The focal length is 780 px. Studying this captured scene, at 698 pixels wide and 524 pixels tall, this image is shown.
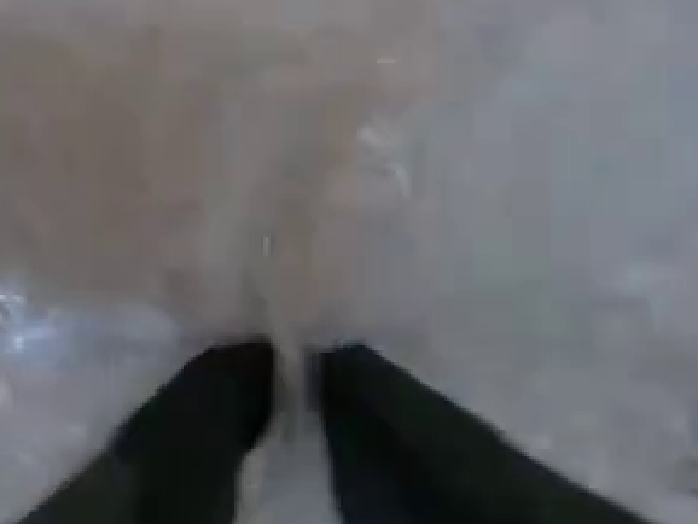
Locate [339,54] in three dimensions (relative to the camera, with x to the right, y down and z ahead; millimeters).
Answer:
(-2, -28, 106)

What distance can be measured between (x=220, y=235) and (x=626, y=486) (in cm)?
8.0

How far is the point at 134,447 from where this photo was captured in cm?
7.0

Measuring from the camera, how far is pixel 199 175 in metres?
0.102

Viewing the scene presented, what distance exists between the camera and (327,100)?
10.7 cm

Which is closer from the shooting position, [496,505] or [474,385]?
[496,505]

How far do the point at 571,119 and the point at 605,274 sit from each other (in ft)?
0.081

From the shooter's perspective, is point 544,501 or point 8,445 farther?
point 8,445

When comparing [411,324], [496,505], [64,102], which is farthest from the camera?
[411,324]

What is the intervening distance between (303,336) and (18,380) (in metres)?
0.040

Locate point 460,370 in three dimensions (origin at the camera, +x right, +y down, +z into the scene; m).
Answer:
(0.016, 0.016, 0.123)

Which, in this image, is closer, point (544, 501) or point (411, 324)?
point (544, 501)

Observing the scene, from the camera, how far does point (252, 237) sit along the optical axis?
10.7cm

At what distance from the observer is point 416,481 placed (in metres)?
0.072

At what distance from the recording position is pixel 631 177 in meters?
0.126

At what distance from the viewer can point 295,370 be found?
0.113m

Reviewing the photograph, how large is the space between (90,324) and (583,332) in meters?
0.076

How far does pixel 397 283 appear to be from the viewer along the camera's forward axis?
0.382 ft

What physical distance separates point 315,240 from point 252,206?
0.011 meters

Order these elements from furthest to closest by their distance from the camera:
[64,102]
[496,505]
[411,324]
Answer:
[411,324] → [64,102] → [496,505]

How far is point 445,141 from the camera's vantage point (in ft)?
0.378

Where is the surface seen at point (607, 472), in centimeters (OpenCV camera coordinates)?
(4.0, 3.4, 13.5)
